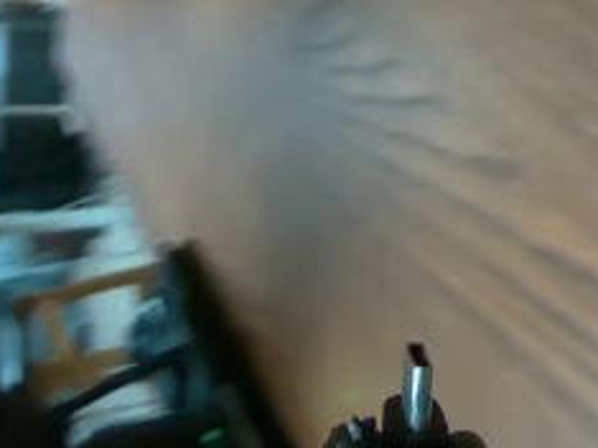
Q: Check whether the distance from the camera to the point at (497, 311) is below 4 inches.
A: no
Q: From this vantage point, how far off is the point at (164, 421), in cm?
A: about 41.6 centimeters
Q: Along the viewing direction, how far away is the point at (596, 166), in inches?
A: about 8.8 inches
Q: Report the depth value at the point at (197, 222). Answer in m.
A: about 0.510 meters
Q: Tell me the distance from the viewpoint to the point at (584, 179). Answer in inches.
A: about 9.0 inches
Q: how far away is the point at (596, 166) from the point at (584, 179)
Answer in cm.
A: about 0.6 centimeters
